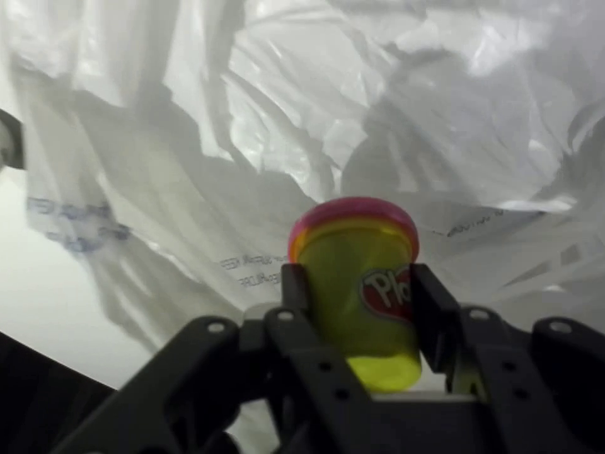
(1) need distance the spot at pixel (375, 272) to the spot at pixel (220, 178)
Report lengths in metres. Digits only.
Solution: 0.133
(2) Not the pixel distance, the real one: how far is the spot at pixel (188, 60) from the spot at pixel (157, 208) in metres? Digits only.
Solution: 0.104
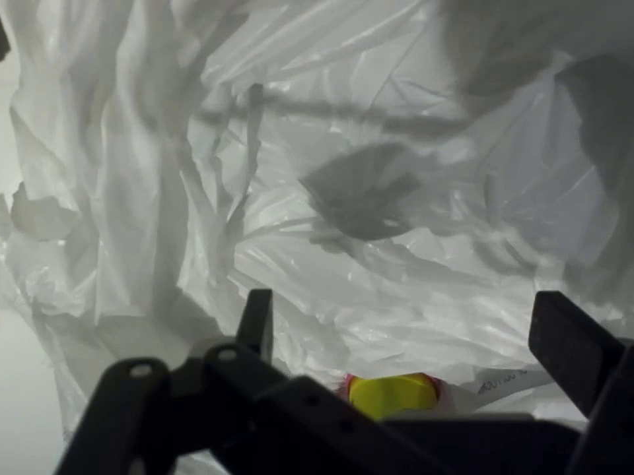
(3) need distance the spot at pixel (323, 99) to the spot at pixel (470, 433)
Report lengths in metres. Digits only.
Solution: 0.115
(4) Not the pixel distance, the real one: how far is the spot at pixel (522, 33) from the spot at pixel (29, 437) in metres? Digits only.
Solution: 0.431
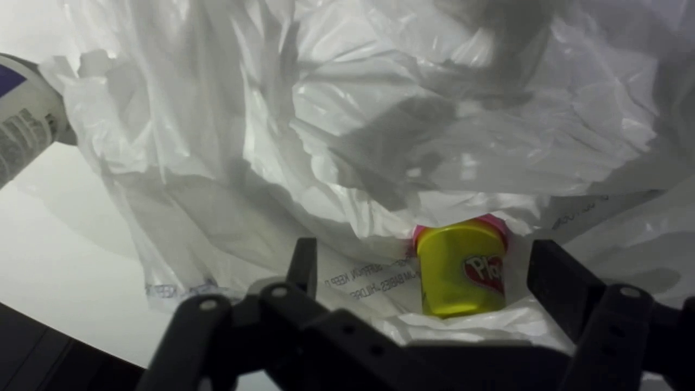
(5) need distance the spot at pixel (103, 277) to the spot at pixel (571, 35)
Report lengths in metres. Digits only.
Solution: 0.347
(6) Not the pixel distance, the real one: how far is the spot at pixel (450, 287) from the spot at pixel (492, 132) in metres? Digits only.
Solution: 0.077
